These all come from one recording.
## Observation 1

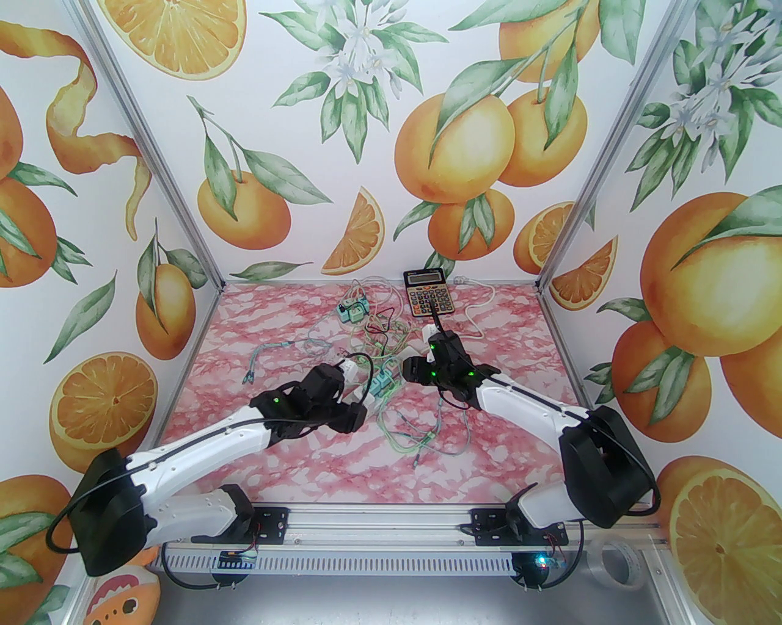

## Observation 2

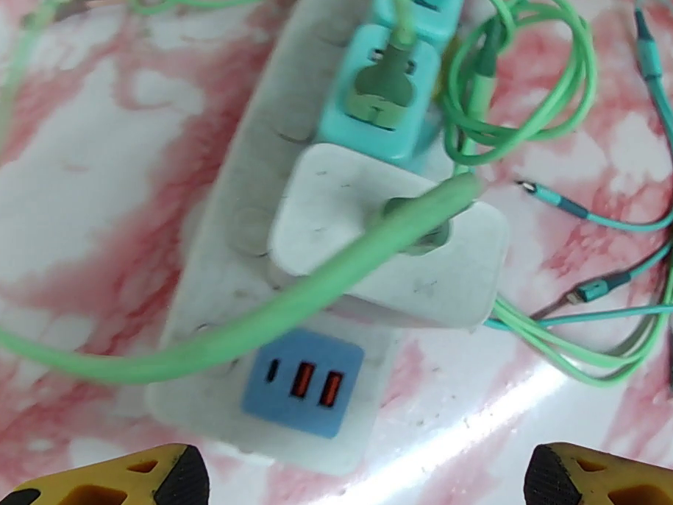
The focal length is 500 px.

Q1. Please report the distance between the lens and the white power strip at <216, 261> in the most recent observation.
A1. 0.159 meters

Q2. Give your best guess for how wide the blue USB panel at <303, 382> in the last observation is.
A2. 0.033 meters

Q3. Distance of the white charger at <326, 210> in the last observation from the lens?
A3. 0.110 meters

